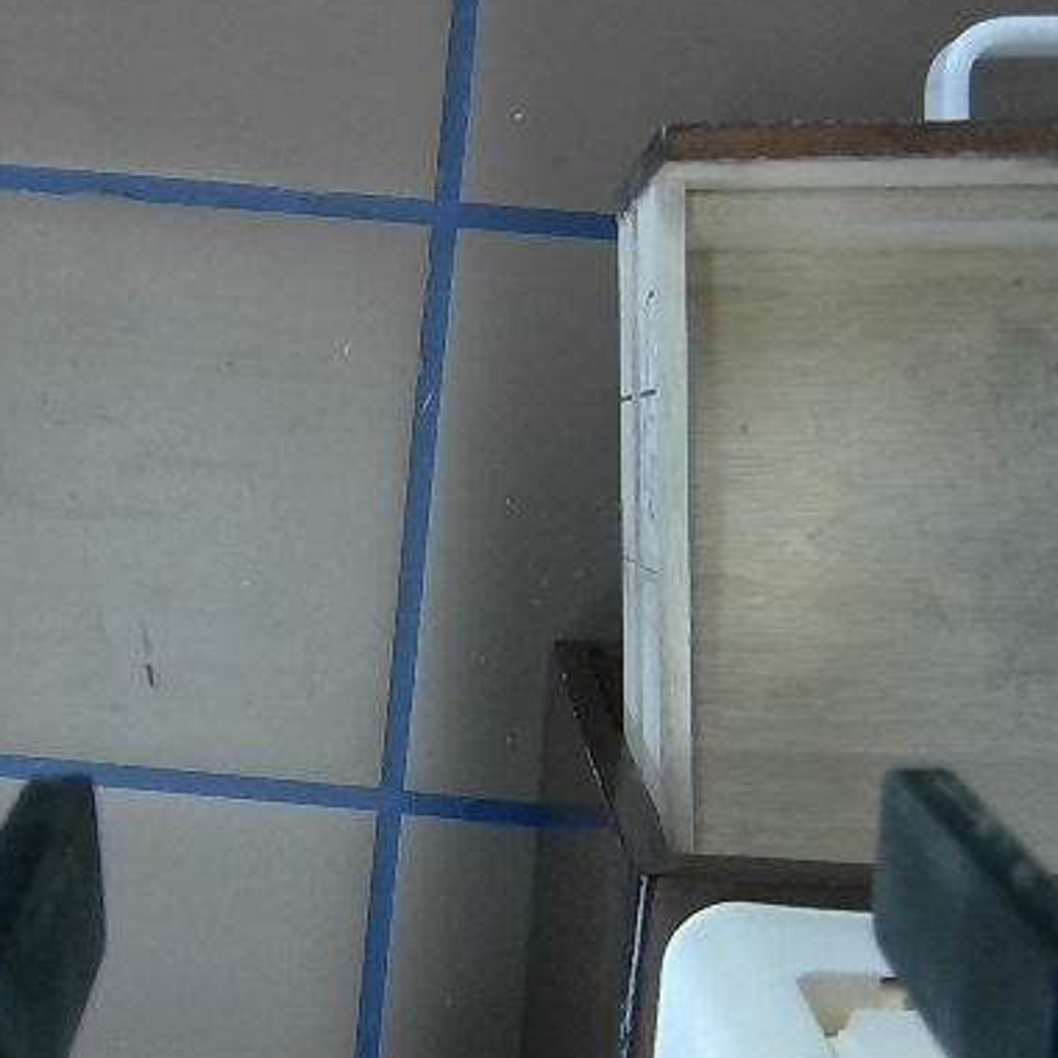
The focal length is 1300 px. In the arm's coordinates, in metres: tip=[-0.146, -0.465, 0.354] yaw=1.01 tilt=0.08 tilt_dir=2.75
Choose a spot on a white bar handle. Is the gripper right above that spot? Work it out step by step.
White bar handle: at (1025, 34)
Spot straight below the gripper: (459, 455)
Error right in the picture: about 0.152 m
Error up in the picture: about 0.128 m
Picture right, in the arm's axes = (cos(yaw), sin(yaw)) = (cos(1.01), sin(1.01)) = (0.532, 0.847)
Picture up, in the arm's axes = (-sin(yaw), cos(yaw)) = (-0.847, 0.532)
Move = error right * picture right + error up * picture up = 0.152 * (0.532, 0.847) + 0.128 * (-0.847, 0.532) = (-0.028, 0.197) m
New position = tip + move = (-0.146, -0.465) + (-0.028, 0.197) = (-0.174, -0.268) m
Length of the move = sqrt((-0.028)^2 + 0.197^2) = 0.199 m
Lined up (within 0.02 m)? 0.199 >= 0.02, so no
